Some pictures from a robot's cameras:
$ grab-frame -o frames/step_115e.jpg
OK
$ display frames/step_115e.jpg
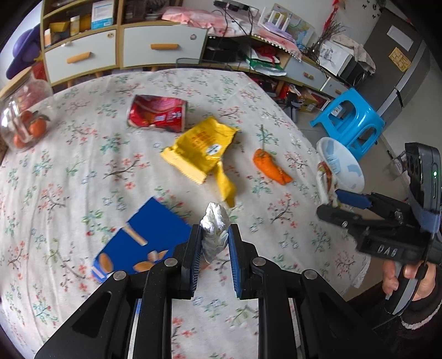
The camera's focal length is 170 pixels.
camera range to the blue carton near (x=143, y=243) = 5.3in
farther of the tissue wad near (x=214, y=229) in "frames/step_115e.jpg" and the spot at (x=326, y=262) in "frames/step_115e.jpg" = the spot at (x=326, y=262) in "frames/step_115e.jpg"
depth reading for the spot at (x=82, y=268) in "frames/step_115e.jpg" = 4.6in
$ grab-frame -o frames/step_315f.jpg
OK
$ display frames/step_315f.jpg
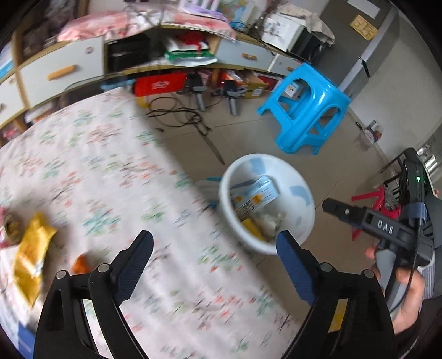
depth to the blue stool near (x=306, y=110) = 27.6in
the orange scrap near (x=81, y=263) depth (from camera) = 4.9in
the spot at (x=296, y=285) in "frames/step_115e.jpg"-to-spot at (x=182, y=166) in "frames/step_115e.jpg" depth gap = 5.2in
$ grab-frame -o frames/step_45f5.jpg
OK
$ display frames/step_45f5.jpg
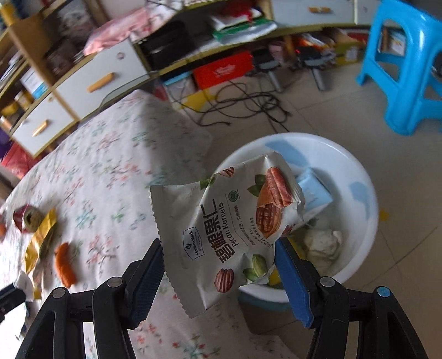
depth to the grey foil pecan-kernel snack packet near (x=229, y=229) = 3.9in
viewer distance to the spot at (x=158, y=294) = 6.3in
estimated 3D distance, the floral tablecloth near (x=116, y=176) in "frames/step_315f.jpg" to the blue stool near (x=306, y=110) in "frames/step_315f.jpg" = 33.5in
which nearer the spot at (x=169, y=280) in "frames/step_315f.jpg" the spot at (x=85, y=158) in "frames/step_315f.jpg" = the spot at (x=169, y=280) in "frames/step_315f.jpg"
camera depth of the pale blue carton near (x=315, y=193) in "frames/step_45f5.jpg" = 8.7in
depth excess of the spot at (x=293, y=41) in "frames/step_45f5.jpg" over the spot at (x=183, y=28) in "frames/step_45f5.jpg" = 4.6in
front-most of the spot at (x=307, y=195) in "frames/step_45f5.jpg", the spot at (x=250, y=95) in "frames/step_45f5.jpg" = the spot at (x=307, y=195) in "frames/step_45f5.jpg"
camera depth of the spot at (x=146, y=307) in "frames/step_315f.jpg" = 5.4in
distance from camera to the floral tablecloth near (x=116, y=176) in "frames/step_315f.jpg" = 7.8in
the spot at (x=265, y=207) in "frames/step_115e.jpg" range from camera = 8.4in
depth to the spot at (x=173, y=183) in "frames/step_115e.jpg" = 7.7in
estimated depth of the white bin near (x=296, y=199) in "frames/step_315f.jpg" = 13.1in
